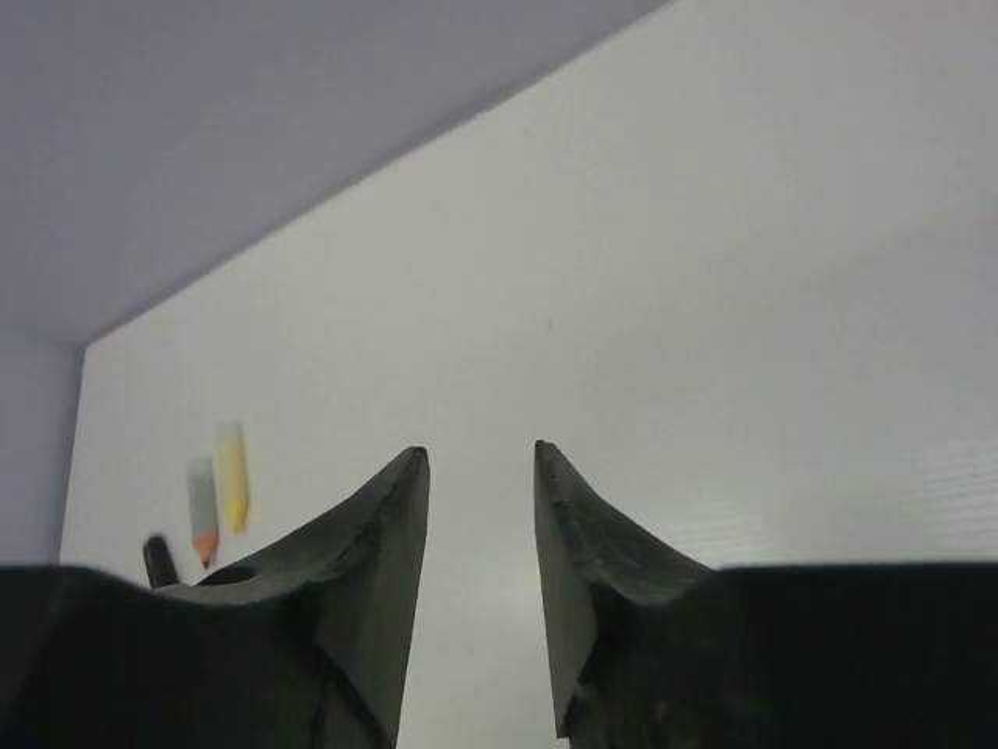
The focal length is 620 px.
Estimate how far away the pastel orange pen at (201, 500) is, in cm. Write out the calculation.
True size ≈ 9.9 cm
Endpoints: (198, 459), (207, 565)
Size in pixels = √((207 − 198)² + (565 − 459)²) = 106 px
Distance from the camera = focal length × true size ÷ size in pixels = 620 × 9.9 ÷ 106 = 57.9 cm
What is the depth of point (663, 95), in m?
0.387
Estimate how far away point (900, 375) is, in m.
0.282
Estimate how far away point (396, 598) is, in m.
0.100
